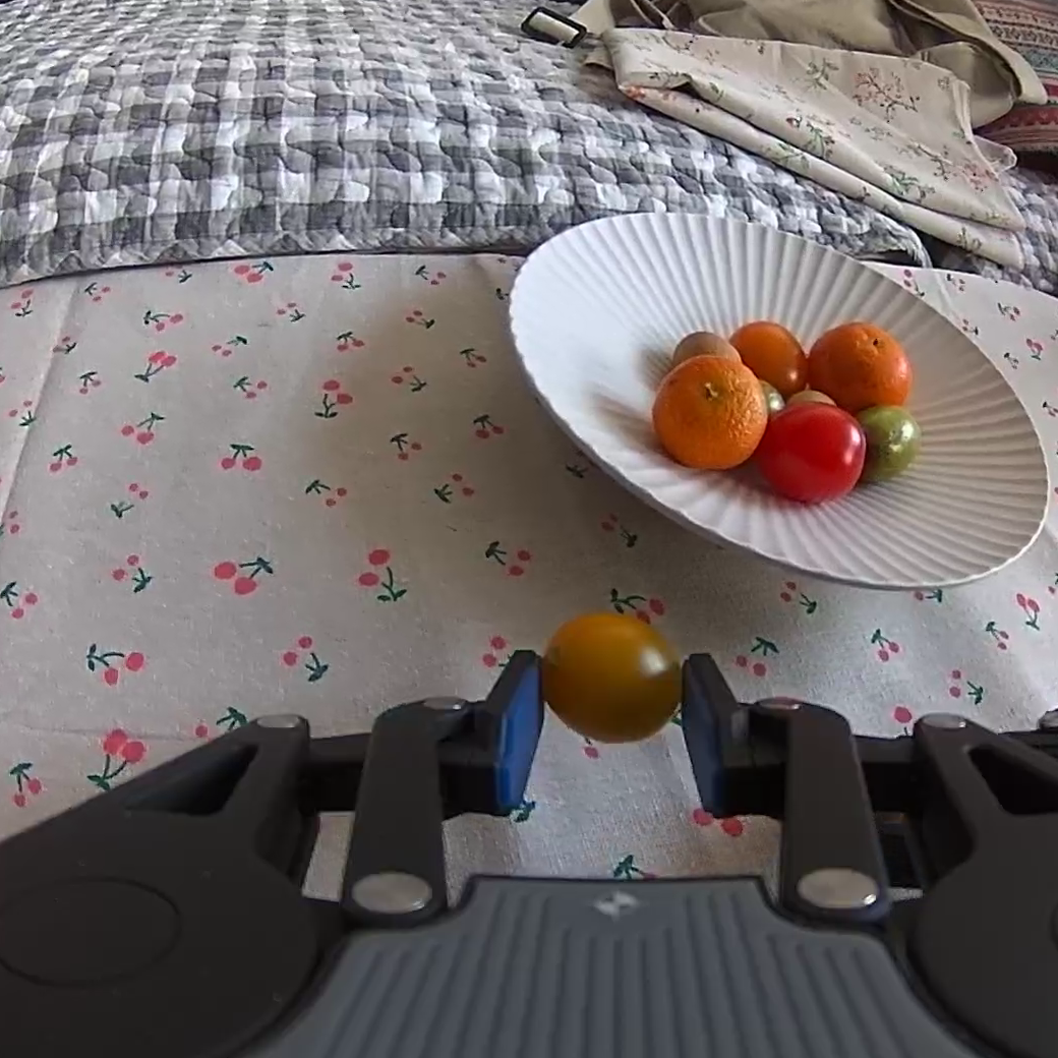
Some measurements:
which way would the orange near (711, 411) have to go, left or right, to be in the middle of the frame horizontally?
[A] left
[B] right

[A]

How should the orange near (711, 411) be displaced, using the camera's left/right, up/down and forward/back directions, so that it sits where the white ribbed plate near (603, 301) is?
[A] 3.4 cm to the left, 5.0 cm up and 6.1 cm forward
[B] 3.4 cm to the left, 5.0 cm down and 6.1 cm forward
[C] 3.4 cm to the right, 5.0 cm down and 6.1 cm forward
[D] 3.4 cm to the right, 5.0 cm up and 6.1 cm forward

[A]

Robot gripper fingers open to 9 cm: is the orange near (711, 411) too wide to fit between them?
[A] No
[B] Yes

[A]

